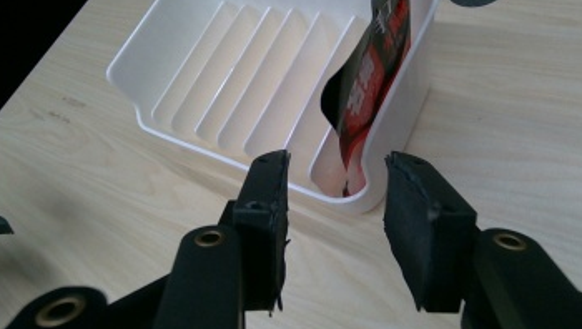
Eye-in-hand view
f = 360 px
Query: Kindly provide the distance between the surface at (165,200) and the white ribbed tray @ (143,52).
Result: 5.2 inches
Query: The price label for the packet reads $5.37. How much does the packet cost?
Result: $5.37
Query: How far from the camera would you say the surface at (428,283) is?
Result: 2.9 inches
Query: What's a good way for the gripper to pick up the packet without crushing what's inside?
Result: Pinch its edge gently.
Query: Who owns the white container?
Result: I can't tell from the photo who owns it.
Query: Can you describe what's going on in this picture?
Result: Two black gripper fingers reach over a pale, wood-grained surface. Beyond them is a white container with a ribbed bottom, and a dark and red packet leans against its right side.
